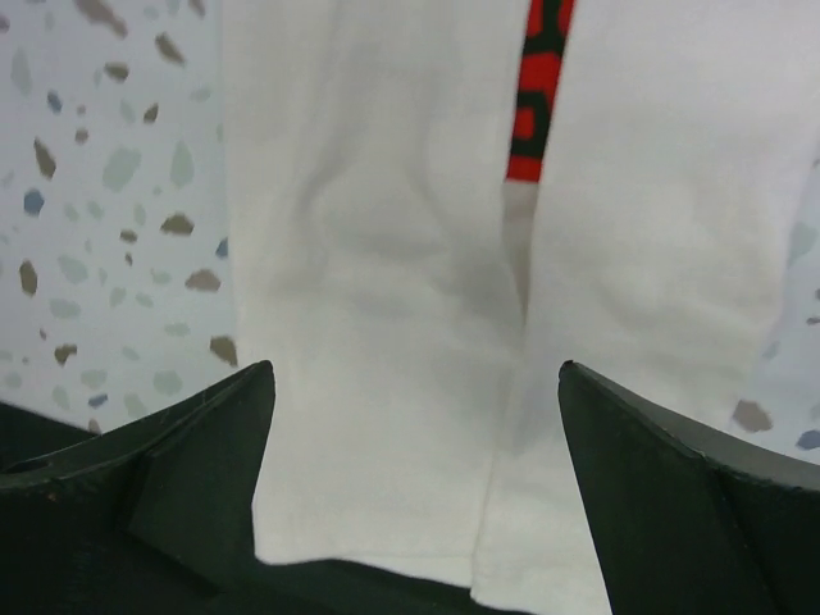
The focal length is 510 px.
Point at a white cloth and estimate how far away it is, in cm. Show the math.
Location: (684, 128)
Endpoints: (531, 281), (772, 324)
Size in the image = √((772 − 531)² + (324 − 281)²) = 245 px
Real size ≈ 10.0 cm
Distance = focal length × real size / size in the image = 510 × 10.0 / 245 = 20.8 cm
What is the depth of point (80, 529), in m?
0.06
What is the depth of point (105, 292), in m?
0.28
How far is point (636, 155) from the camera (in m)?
0.20
